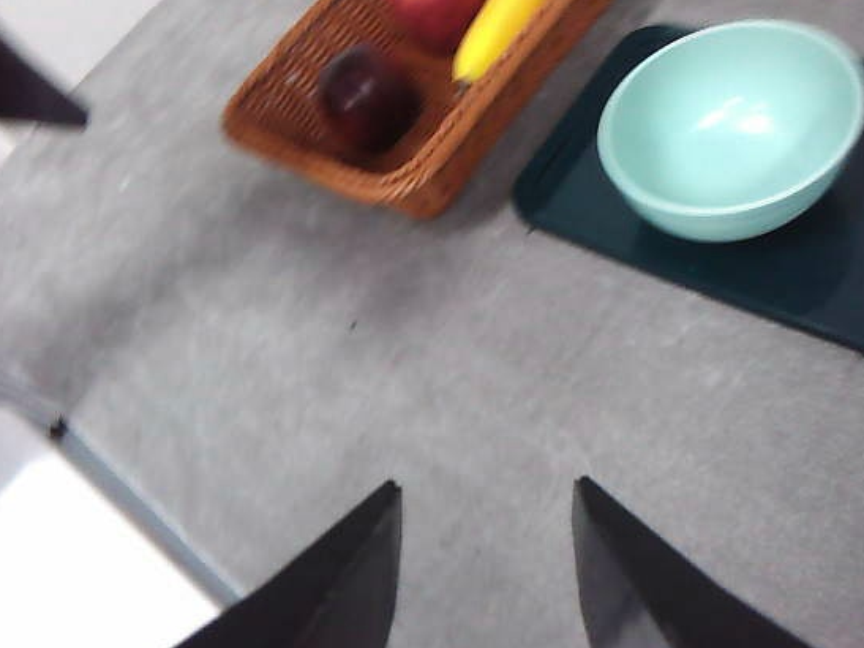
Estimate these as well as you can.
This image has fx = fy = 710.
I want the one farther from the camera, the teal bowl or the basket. The basket is more distant.
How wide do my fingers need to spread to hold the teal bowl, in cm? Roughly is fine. Approximately 12 cm.
